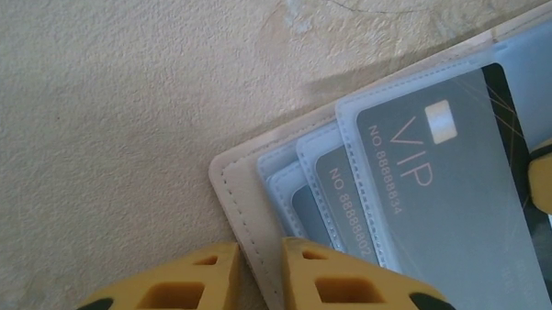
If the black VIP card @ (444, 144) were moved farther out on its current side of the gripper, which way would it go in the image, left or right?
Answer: Right
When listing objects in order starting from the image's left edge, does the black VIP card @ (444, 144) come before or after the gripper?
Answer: After
